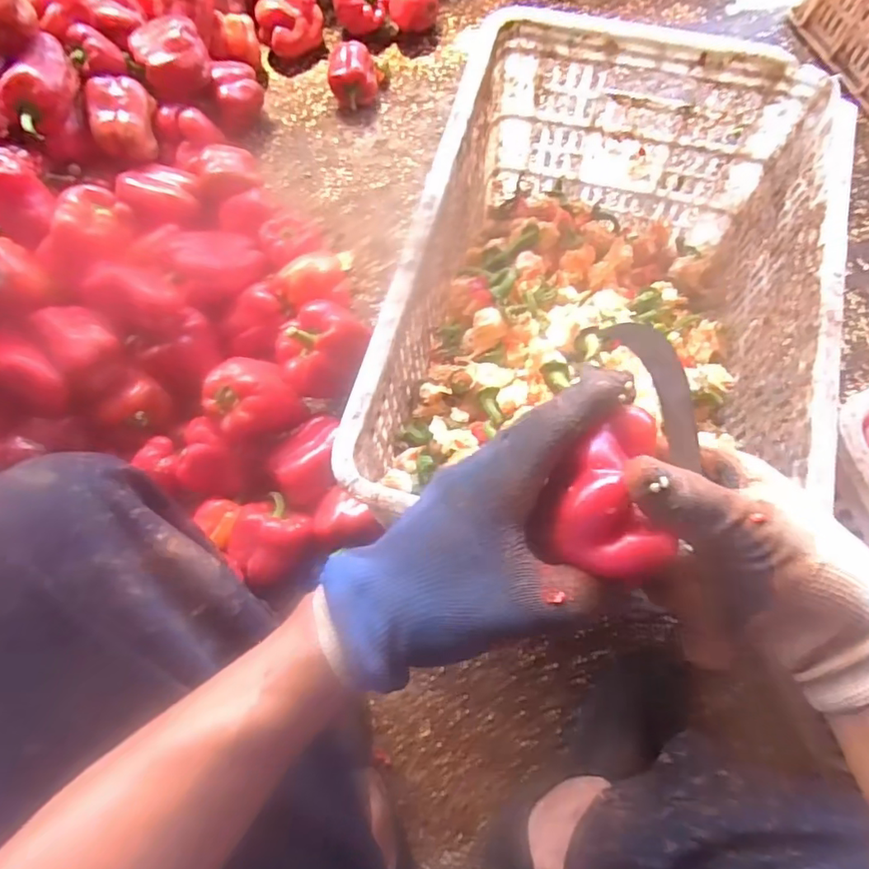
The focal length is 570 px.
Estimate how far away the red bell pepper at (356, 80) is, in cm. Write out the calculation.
Endpoints: (353, 40), (353, 111)
Physical size ≈ 11.7 cm
Size in pixels = 111 − 40 = 71 px
Distance = focal length × physical size / size in pixels = 570 × 11.7 / 71 = 93.9 cm
